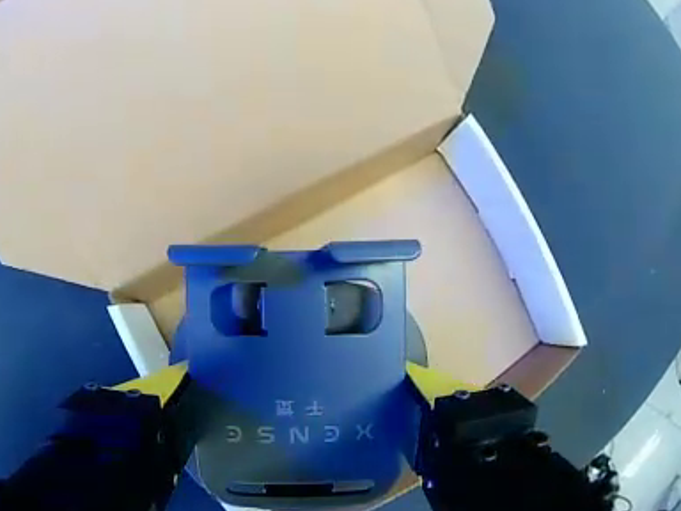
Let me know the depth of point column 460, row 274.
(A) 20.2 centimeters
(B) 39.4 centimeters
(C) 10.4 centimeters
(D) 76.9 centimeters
(A) 20.2 centimeters
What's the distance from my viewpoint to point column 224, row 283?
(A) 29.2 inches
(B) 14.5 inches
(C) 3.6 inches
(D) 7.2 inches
(C) 3.6 inches
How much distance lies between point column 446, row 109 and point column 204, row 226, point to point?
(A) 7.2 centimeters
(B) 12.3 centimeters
(B) 12.3 centimeters
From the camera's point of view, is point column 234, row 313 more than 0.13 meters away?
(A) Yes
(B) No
(B) No
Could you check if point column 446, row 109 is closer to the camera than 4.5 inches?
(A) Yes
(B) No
(B) No
